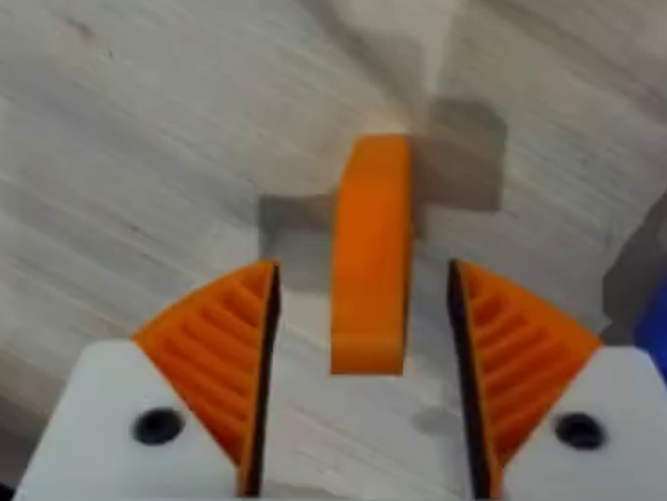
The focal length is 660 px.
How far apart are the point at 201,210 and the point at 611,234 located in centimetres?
15.6

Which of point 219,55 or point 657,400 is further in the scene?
point 219,55

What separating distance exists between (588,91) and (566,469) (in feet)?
0.453

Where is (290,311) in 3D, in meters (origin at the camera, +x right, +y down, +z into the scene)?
(-0.018, 0.026, 0.275)

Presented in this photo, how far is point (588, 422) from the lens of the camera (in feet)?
0.467

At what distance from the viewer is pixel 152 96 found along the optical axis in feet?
0.793

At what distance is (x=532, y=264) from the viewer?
0.825 ft

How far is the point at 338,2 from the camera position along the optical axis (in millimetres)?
219

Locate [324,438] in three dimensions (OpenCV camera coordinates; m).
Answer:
(-0.004, 0.086, 0.304)

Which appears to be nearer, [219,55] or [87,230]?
[219,55]

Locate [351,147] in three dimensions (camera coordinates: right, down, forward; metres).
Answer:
(0.007, -0.037, 0.240)

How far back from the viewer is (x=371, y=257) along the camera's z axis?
0.183 meters

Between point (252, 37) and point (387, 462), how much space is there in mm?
195

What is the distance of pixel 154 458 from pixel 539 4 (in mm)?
176

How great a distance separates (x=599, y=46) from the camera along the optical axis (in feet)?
0.700

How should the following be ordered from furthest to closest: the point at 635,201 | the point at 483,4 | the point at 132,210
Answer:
the point at 132,210 > the point at 635,201 > the point at 483,4

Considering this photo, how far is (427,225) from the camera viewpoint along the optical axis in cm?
25.0

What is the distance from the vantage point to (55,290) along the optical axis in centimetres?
28.6

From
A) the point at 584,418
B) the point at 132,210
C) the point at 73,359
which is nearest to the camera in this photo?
the point at 584,418

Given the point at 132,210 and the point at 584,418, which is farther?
the point at 132,210

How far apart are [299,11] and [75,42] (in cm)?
8.2

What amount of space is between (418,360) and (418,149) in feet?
0.304

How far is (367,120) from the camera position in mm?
235
